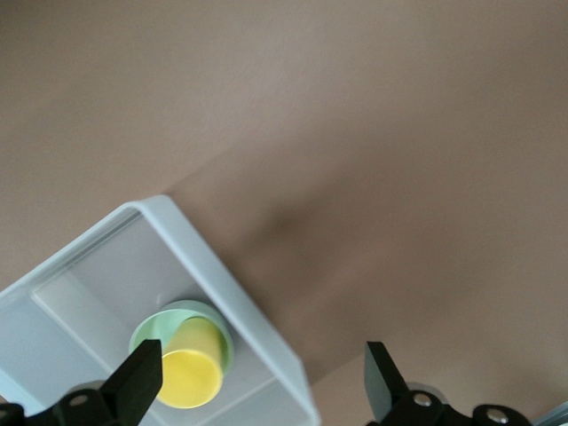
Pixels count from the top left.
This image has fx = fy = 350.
**Estimate the real-world distance between the spot at pixel (264,193) and the cup at (191,373). In centimeters, please.**
20.9

**Looking at this photo, what's the depth of the cup at (191,373)? In centimeters, please.**
33.9

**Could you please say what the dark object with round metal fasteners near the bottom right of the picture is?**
A gripper finger

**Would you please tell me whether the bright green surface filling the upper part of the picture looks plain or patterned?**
The surface looks plain, but it is brown rather than bright green.

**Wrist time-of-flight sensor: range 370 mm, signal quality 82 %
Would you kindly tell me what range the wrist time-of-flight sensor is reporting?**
370 mm

**Does the spot at pixel (146,206) appear deeper in the image than the spot at pixel (114,253)?**
no

**Looking at this photo, what's the depth of the spot at pixel (456,332)? In centimeters, please.**
48.3

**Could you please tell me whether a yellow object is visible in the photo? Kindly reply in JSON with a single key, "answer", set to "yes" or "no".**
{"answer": "yes"}

